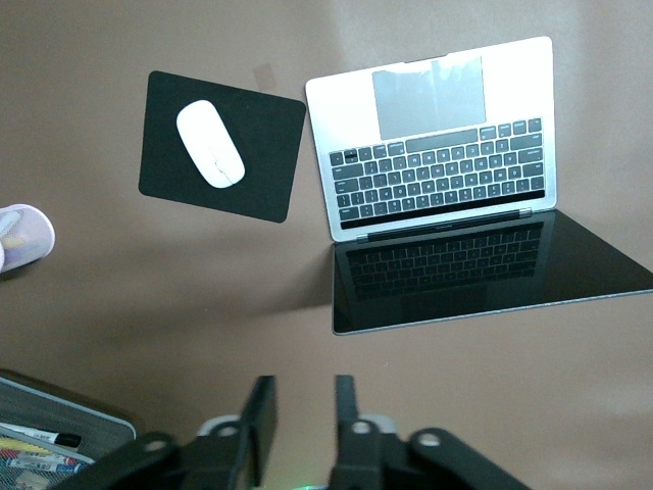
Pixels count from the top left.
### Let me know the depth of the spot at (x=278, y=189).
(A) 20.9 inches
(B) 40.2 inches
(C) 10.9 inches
A

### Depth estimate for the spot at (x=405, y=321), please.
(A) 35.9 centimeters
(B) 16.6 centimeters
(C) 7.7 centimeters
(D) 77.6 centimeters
A

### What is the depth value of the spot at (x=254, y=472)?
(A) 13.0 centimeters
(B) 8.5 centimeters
A

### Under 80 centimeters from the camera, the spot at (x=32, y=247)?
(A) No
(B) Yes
B

